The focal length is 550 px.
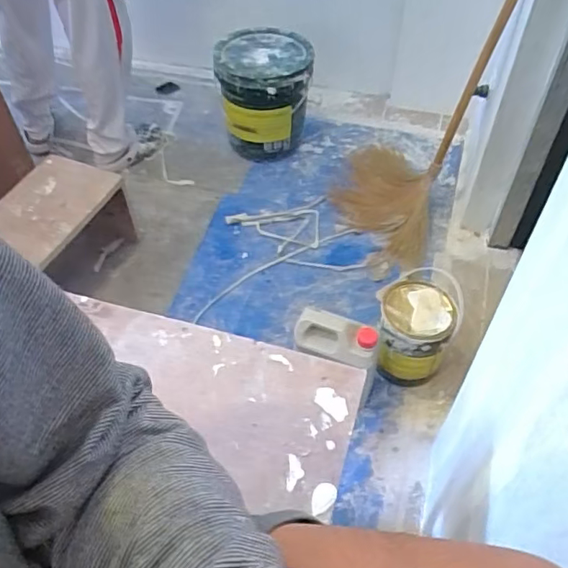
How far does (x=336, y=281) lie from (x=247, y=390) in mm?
890

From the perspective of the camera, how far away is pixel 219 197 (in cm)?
167.0

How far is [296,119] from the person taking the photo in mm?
1796

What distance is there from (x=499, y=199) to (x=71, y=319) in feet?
5.109

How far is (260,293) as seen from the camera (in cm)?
149.6

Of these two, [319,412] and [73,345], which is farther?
[319,412]

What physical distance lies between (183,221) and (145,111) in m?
0.524

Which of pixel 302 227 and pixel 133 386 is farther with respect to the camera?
pixel 302 227

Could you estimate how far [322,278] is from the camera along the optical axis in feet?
4.998

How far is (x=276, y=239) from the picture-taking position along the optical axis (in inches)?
63.47

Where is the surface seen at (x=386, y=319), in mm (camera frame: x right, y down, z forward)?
(223, 76, 1211)

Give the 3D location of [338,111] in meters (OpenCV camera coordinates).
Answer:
(0.213, -0.670, 2.149)

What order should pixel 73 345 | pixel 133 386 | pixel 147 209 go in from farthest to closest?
1. pixel 147 209
2. pixel 133 386
3. pixel 73 345

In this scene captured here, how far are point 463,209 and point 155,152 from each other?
3.250 feet

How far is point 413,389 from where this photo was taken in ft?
4.333

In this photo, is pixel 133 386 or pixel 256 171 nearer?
pixel 133 386

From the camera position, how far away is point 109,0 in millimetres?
1307

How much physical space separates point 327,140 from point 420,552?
175.4 cm

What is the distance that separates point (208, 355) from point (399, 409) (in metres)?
0.735

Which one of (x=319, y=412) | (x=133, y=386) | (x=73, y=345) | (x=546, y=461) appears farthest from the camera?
(x=319, y=412)

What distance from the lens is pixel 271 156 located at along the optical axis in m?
1.762

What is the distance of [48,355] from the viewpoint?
28.2 centimetres

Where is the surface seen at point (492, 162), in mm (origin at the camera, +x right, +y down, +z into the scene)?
(609, -355, 1625)
